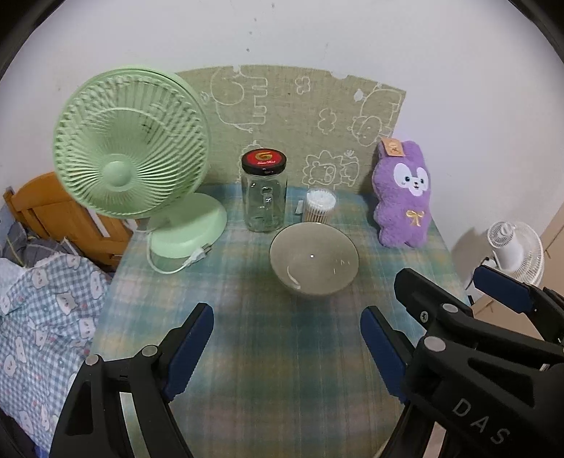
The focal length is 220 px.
**Tell me how much more distant point (446, 249) is than the red lid @ (264, 158). Measure in millimeters. Roughly is fine.**
78

**point (398, 222) vs the green desk fan @ (132, 153), which is further away**
point (398, 222)

**Give me the direct distance from the red lid @ (264, 158) to the green desk fan @ (132, 153). Measure in millimeters. Roughly is fine.**
210

**Estimate the distance from the camera to point (133, 314). Measure in millimeters. Roughly is fine.**
287

**Could you check if the purple plush rabbit @ (402, 198) is closer to the camera than 500 mm? True or false?**
True

